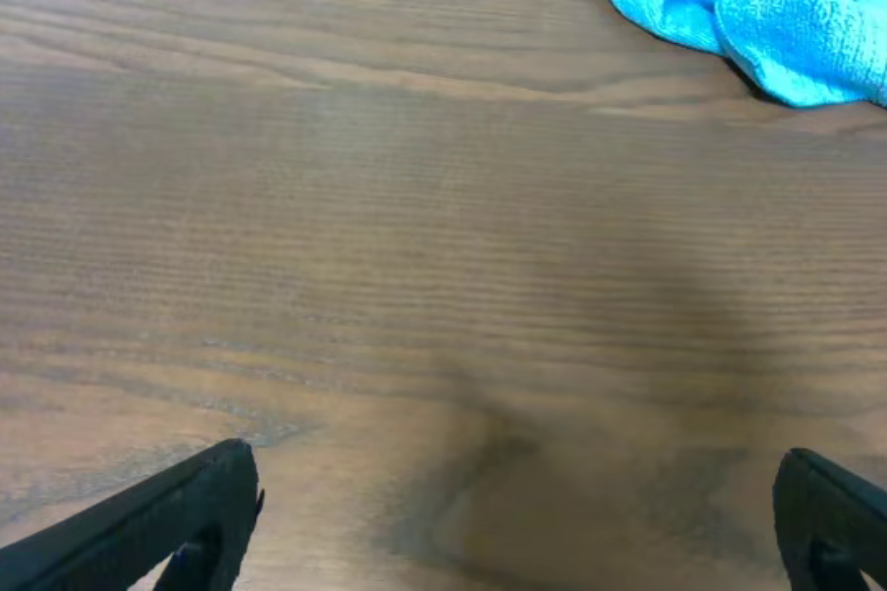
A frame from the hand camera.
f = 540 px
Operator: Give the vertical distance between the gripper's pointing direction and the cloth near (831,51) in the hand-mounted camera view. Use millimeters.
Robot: 72 up
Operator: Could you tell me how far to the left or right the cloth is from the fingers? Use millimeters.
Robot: 169 right
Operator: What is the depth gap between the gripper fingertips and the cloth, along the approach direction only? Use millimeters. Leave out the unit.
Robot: 239
